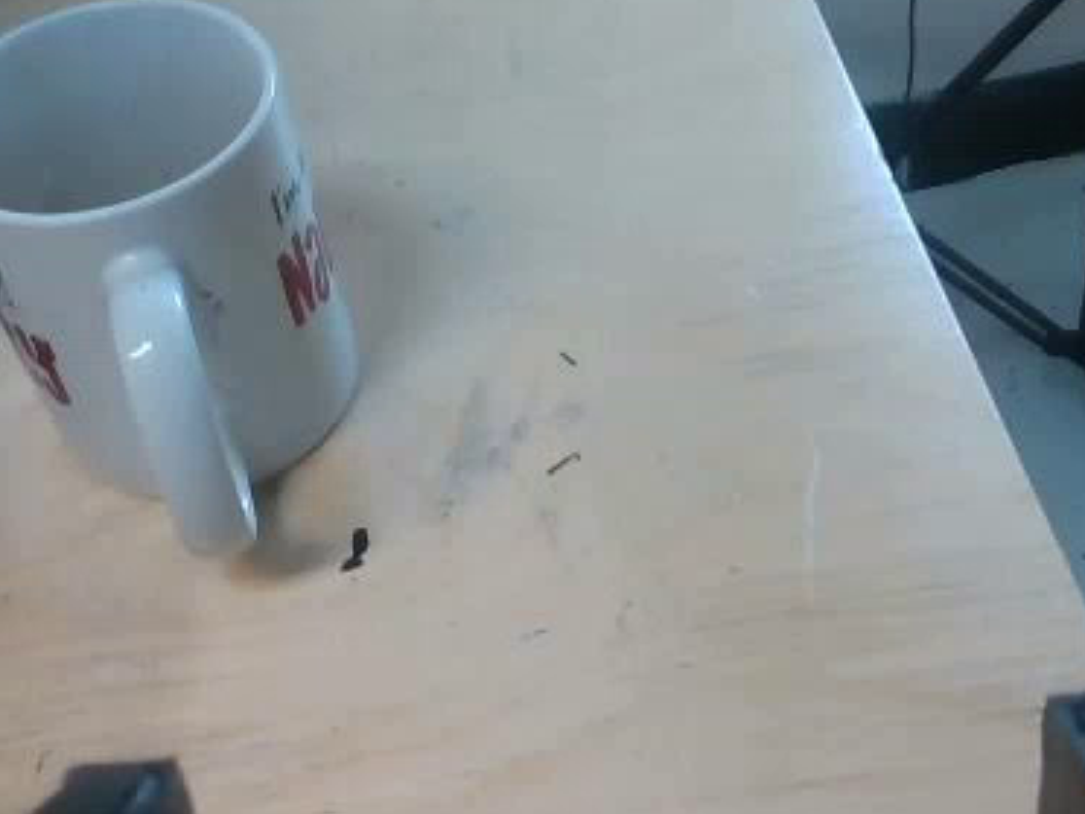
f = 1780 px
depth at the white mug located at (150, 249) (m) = 0.389
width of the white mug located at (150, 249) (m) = 0.078
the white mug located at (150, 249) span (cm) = 12.2
